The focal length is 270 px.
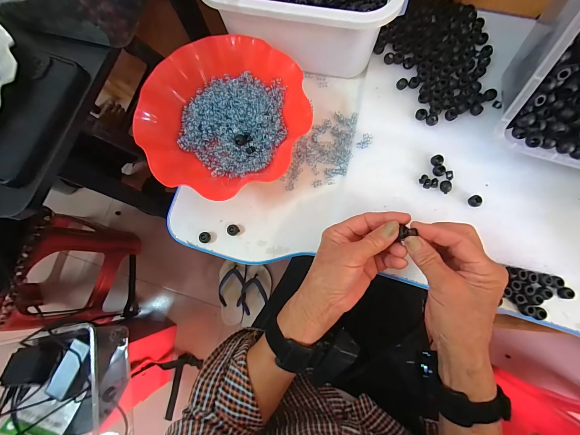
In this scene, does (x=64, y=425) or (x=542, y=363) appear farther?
(x=542, y=363)

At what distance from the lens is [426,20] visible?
0.413 m

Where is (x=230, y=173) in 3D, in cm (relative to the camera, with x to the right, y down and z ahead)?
(-8.5, -6.3, 39.1)

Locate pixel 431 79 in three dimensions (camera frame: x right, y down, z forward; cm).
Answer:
(20.4, -19.9, 39.5)

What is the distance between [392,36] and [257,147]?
0.865 feet

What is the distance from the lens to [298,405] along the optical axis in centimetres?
37.5

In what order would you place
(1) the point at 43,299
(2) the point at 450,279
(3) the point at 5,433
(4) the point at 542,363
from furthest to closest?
(1) the point at 43,299 > (4) the point at 542,363 > (3) the point at 5,433 > (2) the point at 450,279

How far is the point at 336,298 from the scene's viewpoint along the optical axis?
28.3 cm

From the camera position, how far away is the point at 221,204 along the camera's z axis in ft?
1.300

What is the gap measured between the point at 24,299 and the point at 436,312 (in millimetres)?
1320

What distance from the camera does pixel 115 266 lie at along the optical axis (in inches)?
38.41

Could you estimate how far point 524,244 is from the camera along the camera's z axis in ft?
1.157

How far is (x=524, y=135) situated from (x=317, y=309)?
30.5 cm

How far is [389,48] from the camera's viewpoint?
0.408 meters

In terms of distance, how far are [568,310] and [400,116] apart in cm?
32.3

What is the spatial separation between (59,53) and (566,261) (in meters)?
0.727

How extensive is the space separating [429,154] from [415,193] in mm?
58

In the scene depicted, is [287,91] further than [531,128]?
Yes

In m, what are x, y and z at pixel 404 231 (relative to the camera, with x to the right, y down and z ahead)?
(0.120, 0.015, 0.288)

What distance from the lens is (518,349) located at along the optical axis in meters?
0.900

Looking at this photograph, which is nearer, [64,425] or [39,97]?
[39,97]

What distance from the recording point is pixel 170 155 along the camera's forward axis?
0.385 m

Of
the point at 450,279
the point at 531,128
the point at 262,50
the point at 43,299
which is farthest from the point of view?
the point at 43,299
